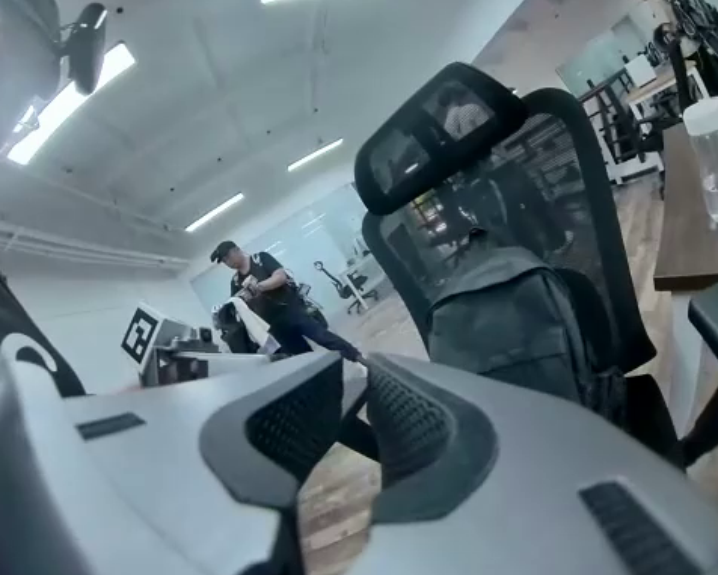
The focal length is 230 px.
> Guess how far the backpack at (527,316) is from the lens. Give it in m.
Its depth is about 0.248 m.
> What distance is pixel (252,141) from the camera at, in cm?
Close to 349.1 cm.
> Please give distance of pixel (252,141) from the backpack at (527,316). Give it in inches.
That's roughly 188.2 in.
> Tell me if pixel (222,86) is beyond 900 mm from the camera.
yes
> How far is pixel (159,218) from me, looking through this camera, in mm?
Estimated at 3730 mm.
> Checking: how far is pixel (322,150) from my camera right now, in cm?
370.3 cm, roughly.
